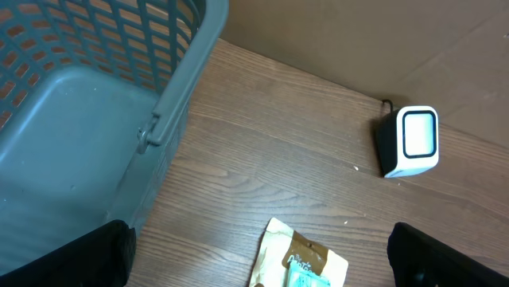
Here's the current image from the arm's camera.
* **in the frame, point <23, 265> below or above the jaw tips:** below
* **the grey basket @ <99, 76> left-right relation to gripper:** left
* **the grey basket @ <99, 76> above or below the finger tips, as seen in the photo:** above
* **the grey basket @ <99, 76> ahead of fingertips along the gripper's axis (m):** 0.36
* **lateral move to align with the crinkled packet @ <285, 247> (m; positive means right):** 0.05
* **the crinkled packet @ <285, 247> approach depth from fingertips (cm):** 23
